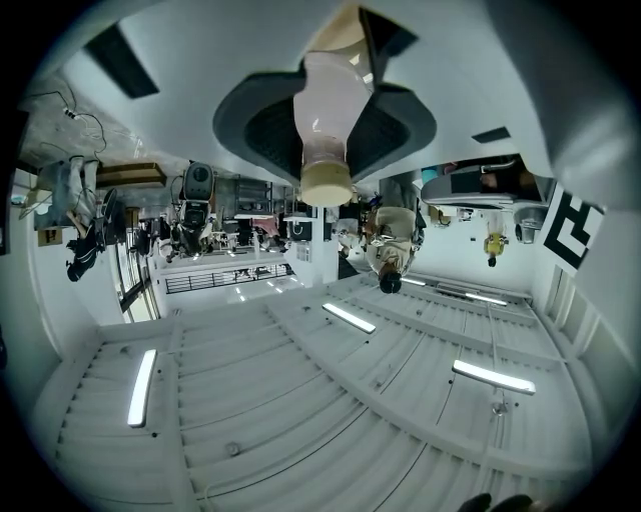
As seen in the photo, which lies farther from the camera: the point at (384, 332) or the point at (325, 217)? That's the point at (325, 217).
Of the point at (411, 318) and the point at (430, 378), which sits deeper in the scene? The more distant is the point at (411, 318).
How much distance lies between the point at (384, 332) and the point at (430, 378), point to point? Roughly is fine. About 1.1 m.
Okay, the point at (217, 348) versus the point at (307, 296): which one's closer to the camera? The point at (217, 348) is nearer.
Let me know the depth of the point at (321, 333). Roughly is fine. Its depth is about 2.5 m.
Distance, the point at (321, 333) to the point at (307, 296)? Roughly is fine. It comes to 1.5 m.
